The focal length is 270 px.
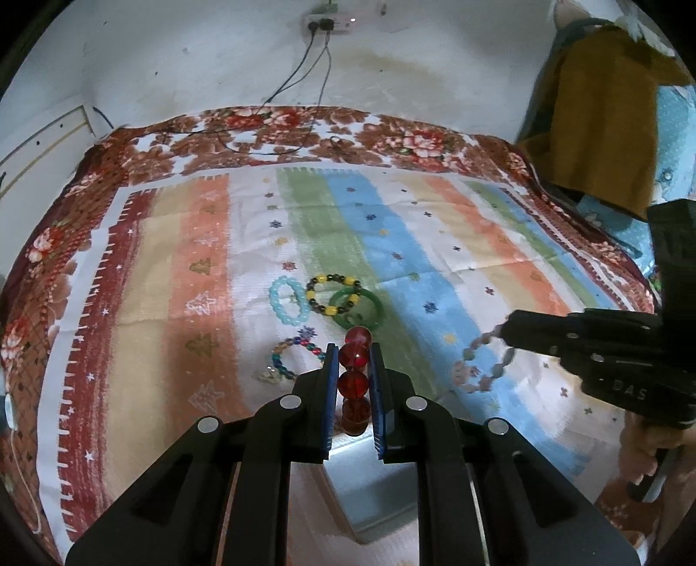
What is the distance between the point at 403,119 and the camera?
94.9 cm

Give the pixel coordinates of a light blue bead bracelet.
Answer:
(287, 301)

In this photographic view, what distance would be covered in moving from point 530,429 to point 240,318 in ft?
1.368

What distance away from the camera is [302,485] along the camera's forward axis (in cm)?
19.9

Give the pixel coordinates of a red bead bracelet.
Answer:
(353,383)

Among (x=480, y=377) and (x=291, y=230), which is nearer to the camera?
(x=480, y=377)

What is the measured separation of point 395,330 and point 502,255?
370 mm

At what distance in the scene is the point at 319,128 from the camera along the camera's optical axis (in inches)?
32.24

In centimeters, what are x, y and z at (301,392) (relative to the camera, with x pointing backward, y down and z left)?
(-8.9, 3.7, 1.8)

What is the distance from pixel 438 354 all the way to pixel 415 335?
0.133 ft

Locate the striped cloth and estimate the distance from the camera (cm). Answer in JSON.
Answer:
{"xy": [435, 261], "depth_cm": 47.3}

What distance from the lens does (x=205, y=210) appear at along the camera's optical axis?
1.479ft

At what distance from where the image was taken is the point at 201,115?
0.717 metres

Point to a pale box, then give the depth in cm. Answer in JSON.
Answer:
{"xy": [366, 496], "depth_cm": 20.1}

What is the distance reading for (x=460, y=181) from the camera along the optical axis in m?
0.814

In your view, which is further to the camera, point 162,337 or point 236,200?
point 236,200

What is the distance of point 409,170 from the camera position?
2.536ft

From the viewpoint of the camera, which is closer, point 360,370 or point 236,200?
point 360,370

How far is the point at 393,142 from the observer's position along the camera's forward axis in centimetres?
87.2

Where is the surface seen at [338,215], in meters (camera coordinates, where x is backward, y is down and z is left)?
(-0.515, -0.142, 0.027)

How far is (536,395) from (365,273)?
13.00 inches

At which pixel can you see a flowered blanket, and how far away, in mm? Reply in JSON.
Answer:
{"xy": [270, 126], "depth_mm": 768}

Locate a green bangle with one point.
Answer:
(357, 309)
